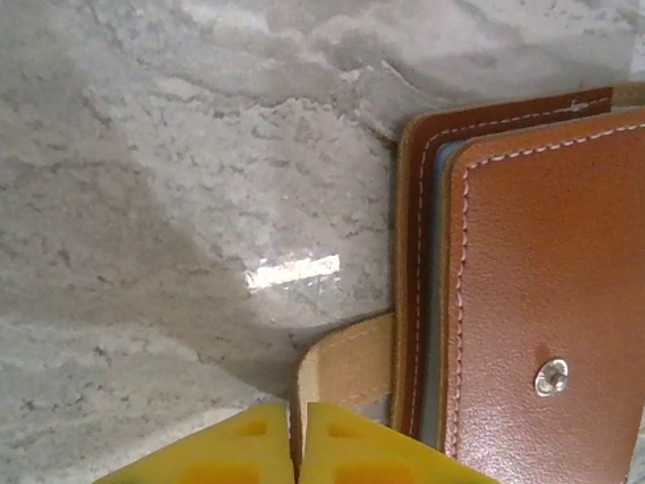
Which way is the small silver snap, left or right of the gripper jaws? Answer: Right.
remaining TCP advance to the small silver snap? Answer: 0.018m.
